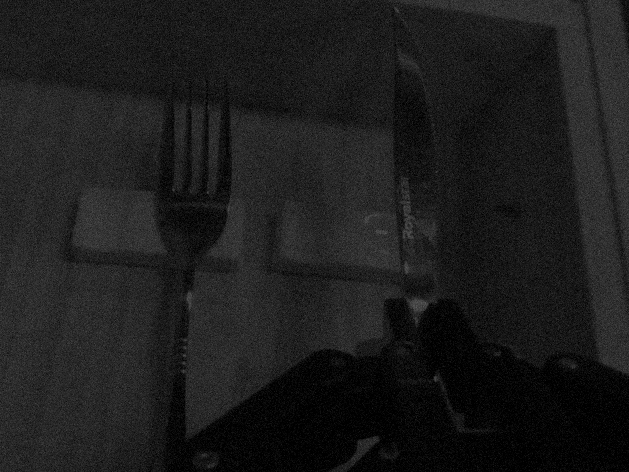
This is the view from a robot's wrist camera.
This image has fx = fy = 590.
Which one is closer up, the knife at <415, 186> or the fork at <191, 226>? the knife
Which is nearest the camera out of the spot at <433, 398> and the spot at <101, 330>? the spot at <433, 398>
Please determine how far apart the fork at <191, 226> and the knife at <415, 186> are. 11.2 cm
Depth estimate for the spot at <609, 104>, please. 24.1 cm
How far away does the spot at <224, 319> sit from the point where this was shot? 27.0 cm
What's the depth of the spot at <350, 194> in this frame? 30.5 cm
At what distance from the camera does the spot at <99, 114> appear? 30.3 cm
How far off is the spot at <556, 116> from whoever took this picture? 24.3 cm
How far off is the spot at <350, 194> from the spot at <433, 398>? 19.8 cm
